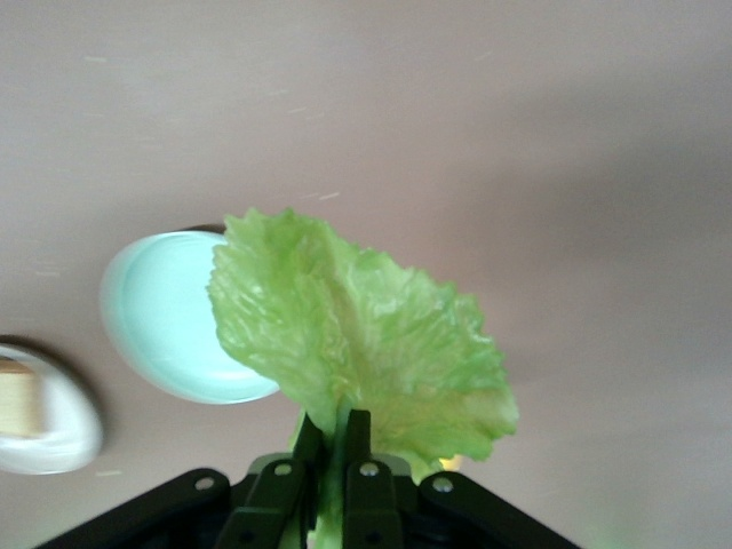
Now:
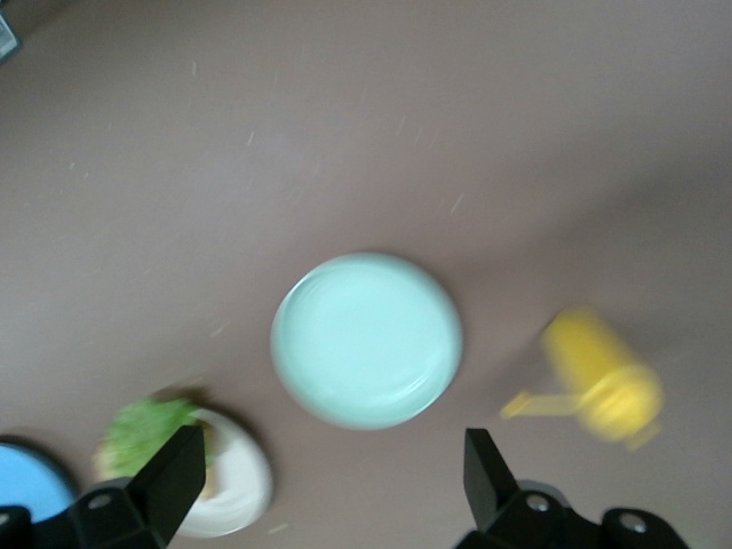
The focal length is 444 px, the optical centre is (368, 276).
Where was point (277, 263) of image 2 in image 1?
[119, 215]
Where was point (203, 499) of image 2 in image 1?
[19, 437]
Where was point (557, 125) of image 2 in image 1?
[446, 138]
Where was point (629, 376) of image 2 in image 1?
hidden
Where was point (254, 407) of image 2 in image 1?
[85, 357]
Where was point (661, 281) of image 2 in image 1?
[514, 321]
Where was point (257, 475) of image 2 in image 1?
[84, 423]
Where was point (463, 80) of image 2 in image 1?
[353, 59]
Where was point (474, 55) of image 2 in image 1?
[369, 32]
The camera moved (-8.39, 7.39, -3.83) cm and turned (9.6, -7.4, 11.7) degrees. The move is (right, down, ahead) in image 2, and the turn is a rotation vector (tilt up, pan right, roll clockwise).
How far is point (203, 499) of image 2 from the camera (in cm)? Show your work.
Match in image 1: (19, 437)
Lens distortion: small
Without the rotation = (19, 437) rotated by (-9.6, 7.4, -11.7) degrees = (124, 573)
Disparity in x = 124 − 203 = -79 px
Pixels from centre = 124 − 368 = -244 px
Depth = (focal length × move right − pixels from centre × move ahead) ÷ disparity = (444 × (-8.39) − (-244) × (-3.83)) ÷ (-79) = (-3725.16 − 934.52) ÷ (-79) = -4659.68 ÷ (-79) = 59.0 cm
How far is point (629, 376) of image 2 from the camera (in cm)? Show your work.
Match in image 1: hidden, so can't triangulate
Depth by eye ≈ 34.2 cm
